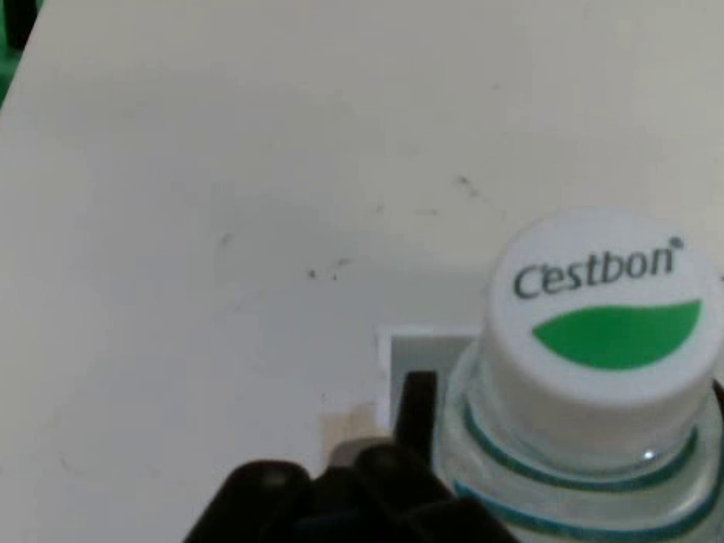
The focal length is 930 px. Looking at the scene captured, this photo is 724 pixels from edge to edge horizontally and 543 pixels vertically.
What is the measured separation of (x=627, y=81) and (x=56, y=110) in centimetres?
24.0

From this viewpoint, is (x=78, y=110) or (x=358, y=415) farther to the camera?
(x=78, y=110)

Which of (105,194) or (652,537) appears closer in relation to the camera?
(652,537)

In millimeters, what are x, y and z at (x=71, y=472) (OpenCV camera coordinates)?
(-97, 67, 319)

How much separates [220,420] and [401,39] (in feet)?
0.611

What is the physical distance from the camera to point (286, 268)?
353 mm

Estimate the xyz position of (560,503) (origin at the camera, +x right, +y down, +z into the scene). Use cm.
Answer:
(3.0, 3.5, 14.2)

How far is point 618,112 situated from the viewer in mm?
383

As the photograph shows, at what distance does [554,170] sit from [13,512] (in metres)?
0.232

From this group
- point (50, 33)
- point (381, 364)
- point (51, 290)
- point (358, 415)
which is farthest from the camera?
point (50, 33)

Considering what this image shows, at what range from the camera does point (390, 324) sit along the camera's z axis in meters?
0.340

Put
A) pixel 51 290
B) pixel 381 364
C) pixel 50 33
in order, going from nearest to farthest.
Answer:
pixel 381 364
pixel 51 290
pixel 50 33

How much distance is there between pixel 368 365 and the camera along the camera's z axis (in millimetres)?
332

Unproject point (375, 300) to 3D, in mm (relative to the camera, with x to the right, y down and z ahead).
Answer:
(5, 11, 345)

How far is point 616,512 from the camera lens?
0.141 m

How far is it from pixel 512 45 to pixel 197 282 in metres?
0.171

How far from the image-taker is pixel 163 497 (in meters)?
0.312

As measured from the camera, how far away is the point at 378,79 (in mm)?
398

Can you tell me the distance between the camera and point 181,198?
0.372m

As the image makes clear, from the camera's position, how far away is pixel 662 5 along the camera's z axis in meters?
0.410

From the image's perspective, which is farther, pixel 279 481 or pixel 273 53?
pixel 273 53

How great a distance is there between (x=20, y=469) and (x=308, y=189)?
0.145 m

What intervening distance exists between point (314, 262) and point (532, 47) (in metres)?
0.140
